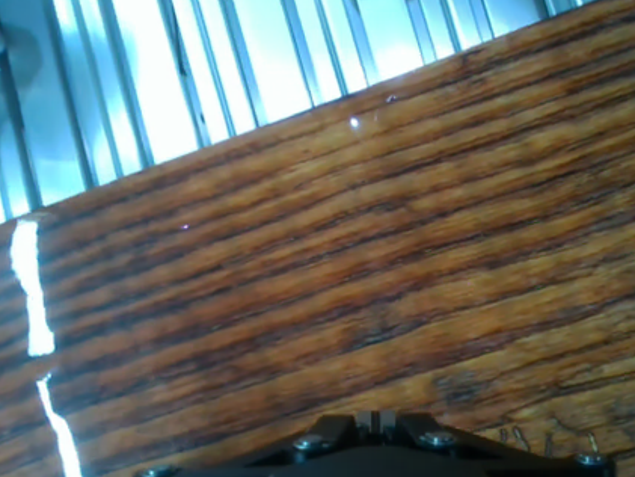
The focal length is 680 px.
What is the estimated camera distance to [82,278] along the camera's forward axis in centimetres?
46.9

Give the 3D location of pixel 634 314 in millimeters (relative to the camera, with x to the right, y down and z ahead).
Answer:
(196, 47, 407)

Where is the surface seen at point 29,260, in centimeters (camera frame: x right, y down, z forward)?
(-18.9, 1.4, 47.6)

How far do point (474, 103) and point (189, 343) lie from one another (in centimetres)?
24.2

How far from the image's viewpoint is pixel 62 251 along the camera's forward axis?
1.550 feet

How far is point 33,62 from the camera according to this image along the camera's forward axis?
489 mm

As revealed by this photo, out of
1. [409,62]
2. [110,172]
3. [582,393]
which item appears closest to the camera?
[582,393]

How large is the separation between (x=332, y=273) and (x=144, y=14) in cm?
21.9

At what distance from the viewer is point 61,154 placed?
480mm

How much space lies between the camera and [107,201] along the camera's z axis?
0.47 meters

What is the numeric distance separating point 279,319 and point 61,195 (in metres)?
0.17

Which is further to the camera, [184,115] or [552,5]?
[184,115]

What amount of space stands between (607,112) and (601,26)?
0.185 feet

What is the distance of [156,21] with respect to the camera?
477mm

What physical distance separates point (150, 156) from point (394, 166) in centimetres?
16.4

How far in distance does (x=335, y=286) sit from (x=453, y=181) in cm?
10.2

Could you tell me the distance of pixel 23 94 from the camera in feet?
1.60

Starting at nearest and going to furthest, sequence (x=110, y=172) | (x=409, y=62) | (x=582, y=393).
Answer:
(x=582, y=393) → (x=409, y=62) → (x=110, y=172)

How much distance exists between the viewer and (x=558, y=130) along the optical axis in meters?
0.42

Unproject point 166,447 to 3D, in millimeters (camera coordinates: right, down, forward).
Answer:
(-96, 134, 451)

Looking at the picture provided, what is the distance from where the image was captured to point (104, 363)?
1.515ft
